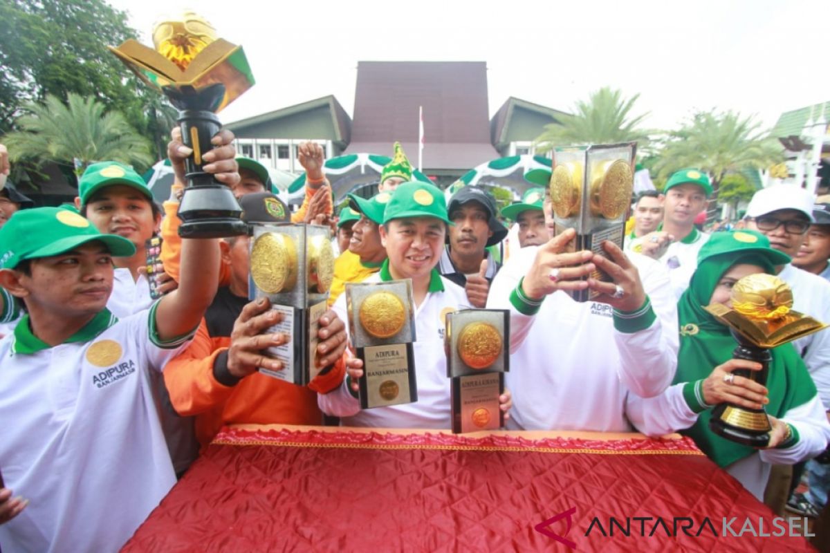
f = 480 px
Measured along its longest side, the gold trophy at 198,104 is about 40.1 centimeters.
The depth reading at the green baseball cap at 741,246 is 116.0 centimeters.
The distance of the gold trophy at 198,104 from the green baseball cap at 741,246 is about 124.7 centimeters.
